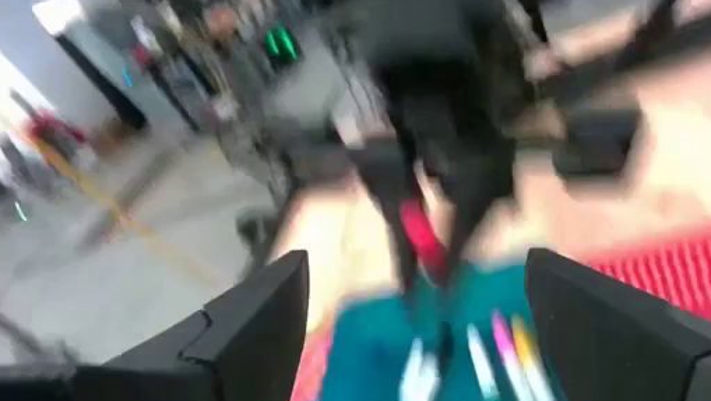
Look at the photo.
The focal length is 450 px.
the teal bin near (481,363) depth value = 0.35 metres
the surface at (289,44) depth value = 4.34 metres
the surface at (418,20) depth value = 0.18 metres
the surface at (48,218) depth value = 5.22 metres
the surface at (101,294) depth value = 2.99 metres
the surface at (178,122) depth value = 4.57 metres
measured depth of the surface at (220,120) = 4.03 metres
